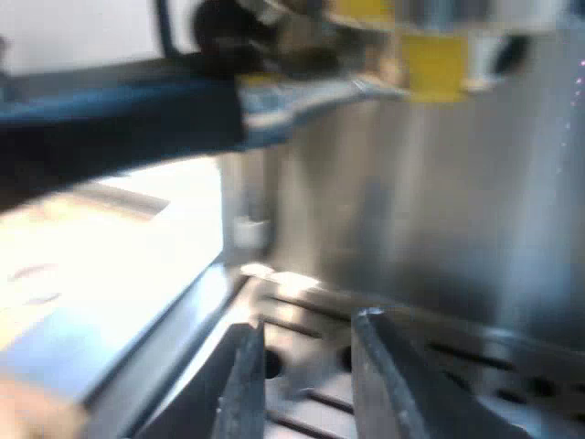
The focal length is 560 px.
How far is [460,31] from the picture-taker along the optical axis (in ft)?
0.39

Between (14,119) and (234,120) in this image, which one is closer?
(14,119)

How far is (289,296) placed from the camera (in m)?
0.28

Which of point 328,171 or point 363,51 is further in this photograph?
point 328,171

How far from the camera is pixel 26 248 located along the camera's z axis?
14.46 inches

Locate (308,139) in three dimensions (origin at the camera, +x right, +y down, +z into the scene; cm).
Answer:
(0.3, -3.9, 24.3)

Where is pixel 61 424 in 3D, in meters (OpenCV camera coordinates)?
(-0.105, 0.086, 0.248)

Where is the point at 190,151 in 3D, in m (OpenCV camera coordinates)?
(-0.027, -0.020, 0.139)

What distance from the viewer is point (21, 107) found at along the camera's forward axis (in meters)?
0.12

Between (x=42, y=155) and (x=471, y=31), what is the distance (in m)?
0.10

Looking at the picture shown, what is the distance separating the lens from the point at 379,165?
23.7cm

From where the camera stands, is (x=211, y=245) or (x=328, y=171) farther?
(x=211, y=245)

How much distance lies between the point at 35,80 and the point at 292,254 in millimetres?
170

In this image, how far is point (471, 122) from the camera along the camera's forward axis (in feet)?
0.70

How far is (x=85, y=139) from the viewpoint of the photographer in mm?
127

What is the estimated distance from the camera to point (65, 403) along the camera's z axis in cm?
23.5

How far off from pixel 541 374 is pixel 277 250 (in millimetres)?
132

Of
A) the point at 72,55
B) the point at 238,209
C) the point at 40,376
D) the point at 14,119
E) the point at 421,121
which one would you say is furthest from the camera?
the point at 72,55

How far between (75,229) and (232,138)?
32.1 cm

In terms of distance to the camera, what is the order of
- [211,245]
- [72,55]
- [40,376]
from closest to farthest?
[40,376], [211,245], [72,55]

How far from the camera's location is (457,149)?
0.725 feet

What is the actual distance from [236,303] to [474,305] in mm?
112

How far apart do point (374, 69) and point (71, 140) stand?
77 millimetres
